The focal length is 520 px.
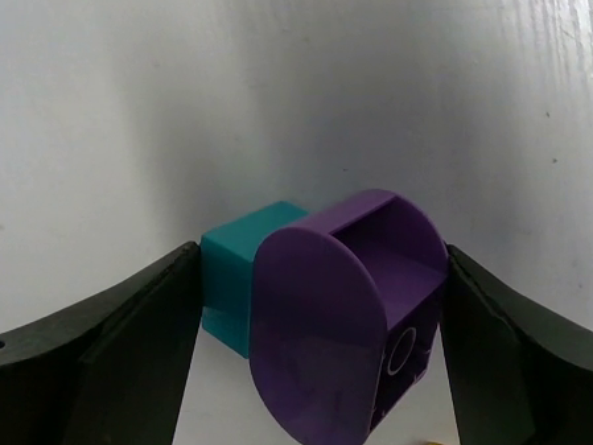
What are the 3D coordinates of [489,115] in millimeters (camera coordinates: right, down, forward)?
(55, -31, 142)

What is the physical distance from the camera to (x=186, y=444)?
242 mm

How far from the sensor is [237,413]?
224 millimetres

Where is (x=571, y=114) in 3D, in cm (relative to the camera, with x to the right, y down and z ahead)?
(7.6, -3.0, 13.6)

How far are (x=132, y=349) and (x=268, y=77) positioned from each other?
0.301 feet

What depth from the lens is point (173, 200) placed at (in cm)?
18.7

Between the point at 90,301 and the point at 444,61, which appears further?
the point at 444,61

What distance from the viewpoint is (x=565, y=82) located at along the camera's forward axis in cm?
13.3

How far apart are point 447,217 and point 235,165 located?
71 millimetres

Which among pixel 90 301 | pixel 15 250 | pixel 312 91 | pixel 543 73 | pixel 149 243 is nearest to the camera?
pixel 90 301

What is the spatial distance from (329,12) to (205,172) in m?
0.068

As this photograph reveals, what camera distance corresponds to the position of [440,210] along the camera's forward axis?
0.522 feet

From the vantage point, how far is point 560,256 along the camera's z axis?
154mm

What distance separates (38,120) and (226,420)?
14.1 cm

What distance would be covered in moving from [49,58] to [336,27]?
0.099 m

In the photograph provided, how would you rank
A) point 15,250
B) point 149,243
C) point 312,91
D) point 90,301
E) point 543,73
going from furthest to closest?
1. point 15,250
2. point 149,243
3. point 312,91
4. point 543,73
5. point 90,301

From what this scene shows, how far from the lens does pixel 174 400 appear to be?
0.125m

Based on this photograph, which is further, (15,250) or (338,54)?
(15,250)

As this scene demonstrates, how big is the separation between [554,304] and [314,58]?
0.108 m

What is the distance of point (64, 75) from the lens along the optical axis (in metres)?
0.178

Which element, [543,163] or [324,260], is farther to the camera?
[543,163]

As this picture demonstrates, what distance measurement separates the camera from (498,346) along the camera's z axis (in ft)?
0.292

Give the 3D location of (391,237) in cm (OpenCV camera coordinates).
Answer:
(2.5, 0.4, 13.2)
